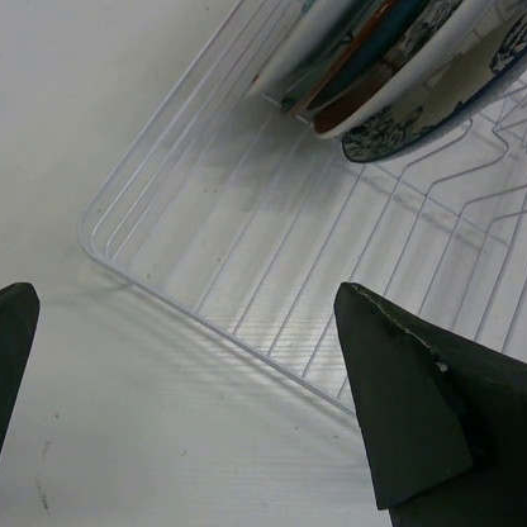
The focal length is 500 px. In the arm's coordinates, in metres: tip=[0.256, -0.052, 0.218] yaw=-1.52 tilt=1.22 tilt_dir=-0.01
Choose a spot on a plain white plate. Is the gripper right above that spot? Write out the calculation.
Plain white plate: pixel (440, 50)
Where the gripper would land: (144, 359)
Gap right in the picture ≈ 0.146 m
Gap up in the picture ≈ 0.152 m
Picture right, in the arm's axes = (cos(yaw), sin(yaw)) = (cos(-1.52), sin(-1.52)) = (0.051, -0.999)
Picture up, in the arm's axes = (-sin(yaw), cos(yaw)) = (0.999, 0.051)
Move = gap right × picture right + gap up × picture up = 0.146 × (0.051, -0.999) + 0.152 × (0.999, 0.051) = (0.159, -0.138) m
Goal = tip + move = (0.256, -0.052) + (0.159, -0.138) = (0.415, -0.190) m
Length of the move = √(0.159² + (-0.138)²) = 0.211 m
Lined up (within 0.02 m)? 0.211 ≥ 0.02, so no
